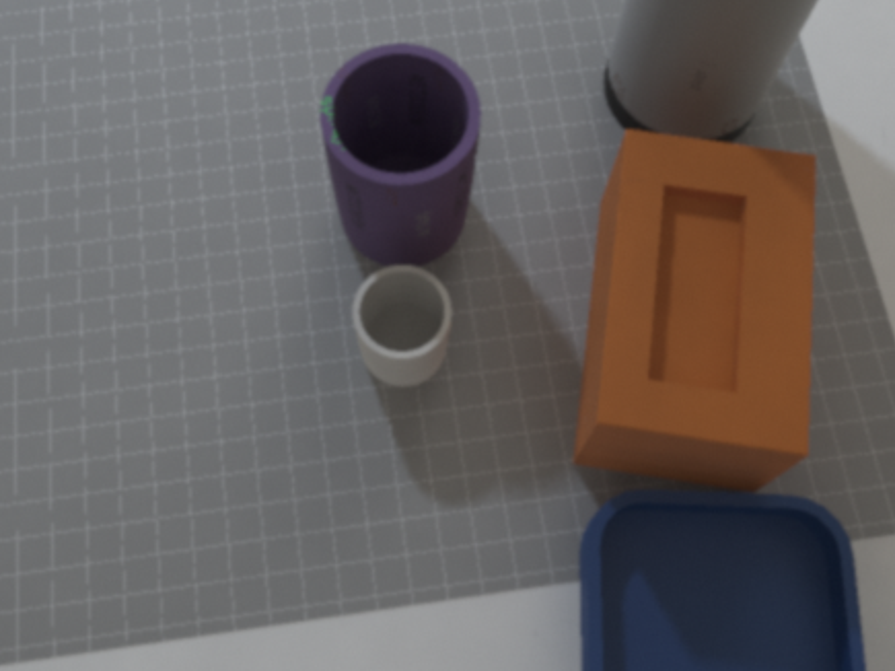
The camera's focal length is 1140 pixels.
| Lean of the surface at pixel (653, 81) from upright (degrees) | 0 |
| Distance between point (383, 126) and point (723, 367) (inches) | 7 |
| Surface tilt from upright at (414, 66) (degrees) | 1 |
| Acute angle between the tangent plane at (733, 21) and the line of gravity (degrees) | 0 |
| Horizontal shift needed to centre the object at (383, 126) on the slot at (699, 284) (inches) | 5 |
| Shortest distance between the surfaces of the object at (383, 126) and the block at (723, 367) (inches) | 2 |
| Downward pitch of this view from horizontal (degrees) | 72 |
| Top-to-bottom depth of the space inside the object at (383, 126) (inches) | 3 |
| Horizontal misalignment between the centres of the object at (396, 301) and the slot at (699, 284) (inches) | 4 |
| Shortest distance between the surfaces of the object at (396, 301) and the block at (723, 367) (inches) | 2 |
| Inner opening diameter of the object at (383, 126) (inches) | 2 |
